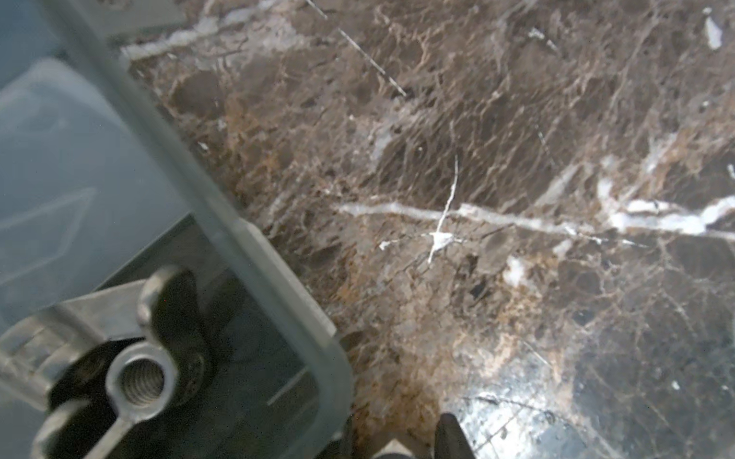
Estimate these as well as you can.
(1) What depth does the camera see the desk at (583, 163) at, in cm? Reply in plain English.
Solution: From the lens, the desk at (583, 163) is about 10.7 cm away.
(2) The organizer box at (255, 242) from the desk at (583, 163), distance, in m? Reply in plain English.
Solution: Straight-line distance, the organizer box at (255, 242) to the desk at (583, 163): 0.109 m.
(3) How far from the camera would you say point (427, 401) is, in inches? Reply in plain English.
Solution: In camera coordinates, point (427, 401) has a depth of 3.8 in.
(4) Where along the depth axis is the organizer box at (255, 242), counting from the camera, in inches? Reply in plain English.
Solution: Along the camera's viewing axis, the organizer box at (255, 242) is 2.3 in out.
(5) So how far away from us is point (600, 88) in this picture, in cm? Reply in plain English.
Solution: The range from the camera to point (600, 88) is 11.1 cm.
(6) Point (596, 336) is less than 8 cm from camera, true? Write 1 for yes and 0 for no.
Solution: 0
